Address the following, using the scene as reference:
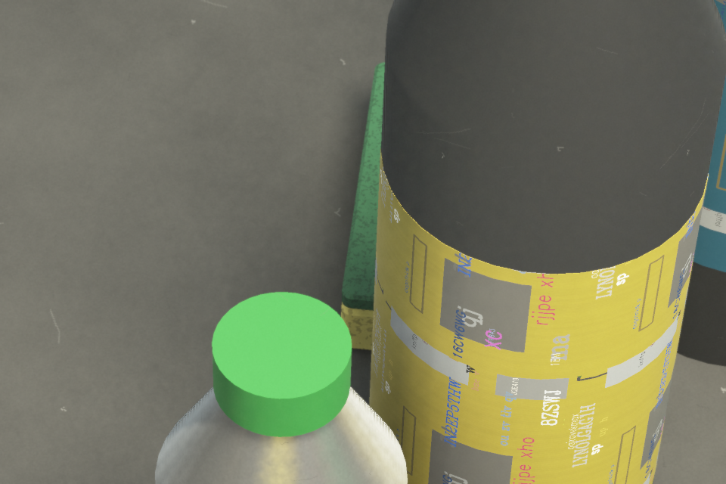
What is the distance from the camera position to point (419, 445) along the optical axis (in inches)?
25.07

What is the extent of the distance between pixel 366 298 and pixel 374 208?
0.04 meters

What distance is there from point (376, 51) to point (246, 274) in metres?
0.11

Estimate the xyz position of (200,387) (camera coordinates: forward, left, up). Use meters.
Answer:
(0.743, 0.047, -0.042)

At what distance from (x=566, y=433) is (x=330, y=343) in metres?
0.09

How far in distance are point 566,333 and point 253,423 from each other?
0.08 meters

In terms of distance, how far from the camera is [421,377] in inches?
24.35

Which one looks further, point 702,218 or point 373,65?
point 373,65

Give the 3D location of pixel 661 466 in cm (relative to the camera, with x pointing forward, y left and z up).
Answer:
(72.8, -8.4, -6.3)

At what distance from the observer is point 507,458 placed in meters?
0.62

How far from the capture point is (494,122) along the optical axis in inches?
21.56

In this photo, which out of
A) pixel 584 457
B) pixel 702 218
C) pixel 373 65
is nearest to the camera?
pixel 584 457

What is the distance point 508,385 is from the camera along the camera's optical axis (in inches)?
23.78

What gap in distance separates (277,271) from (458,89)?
0.763ft

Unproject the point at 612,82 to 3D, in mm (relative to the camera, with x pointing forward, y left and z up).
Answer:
(542, -52, 33)

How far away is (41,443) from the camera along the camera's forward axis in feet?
2.39

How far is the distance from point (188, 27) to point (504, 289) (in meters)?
0.29

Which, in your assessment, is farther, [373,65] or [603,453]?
[373,65]

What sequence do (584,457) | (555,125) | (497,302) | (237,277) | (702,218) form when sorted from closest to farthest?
(555,125) < (497,302) < (584,457) < (702,218) < (237,277)

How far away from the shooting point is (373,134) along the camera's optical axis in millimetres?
780

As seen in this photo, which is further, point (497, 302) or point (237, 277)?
point (237, 277)

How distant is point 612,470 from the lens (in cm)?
63.8

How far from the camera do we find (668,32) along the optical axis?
54.5cm
